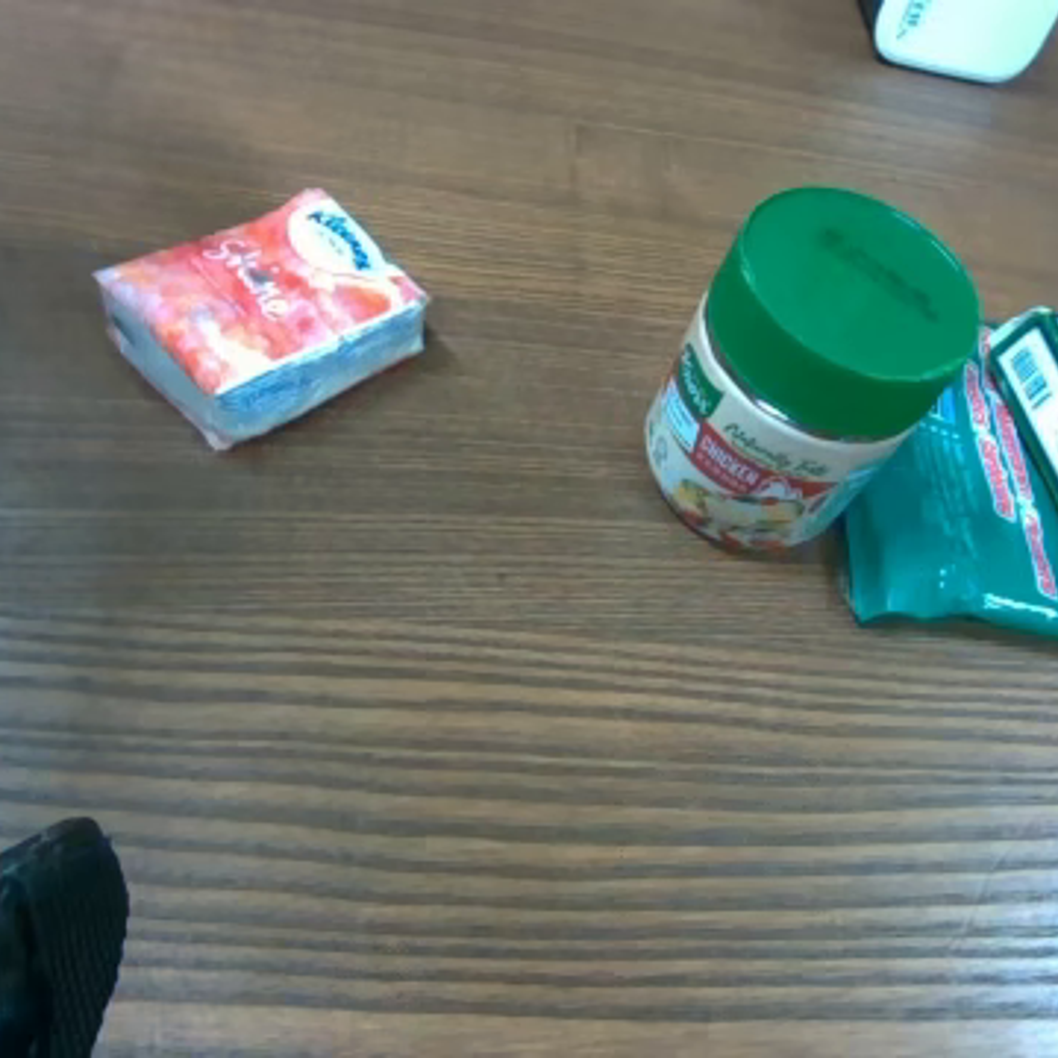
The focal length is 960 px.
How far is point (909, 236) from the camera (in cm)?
24.8
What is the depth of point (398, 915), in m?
0.214
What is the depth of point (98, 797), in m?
0.211
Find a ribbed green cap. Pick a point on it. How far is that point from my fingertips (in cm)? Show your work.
Where the fingertips would meet: pixel (606, 868), depth ≈ 9.5 cm
Ribbed green cap: pixel (844, 304), depth ≈ 23.0 cm
Forward = object depth − fingertip depth = 23.0 − 9.5 = 13.5 cm
Right of the fingertips ≈ 5.6 cm
Down from the fingertips ≈ -8.8 cm
Total distance = √(forward² + right² + down²) = √(13.5² + 5.6² + (-8.8)²) = 17.1 cm
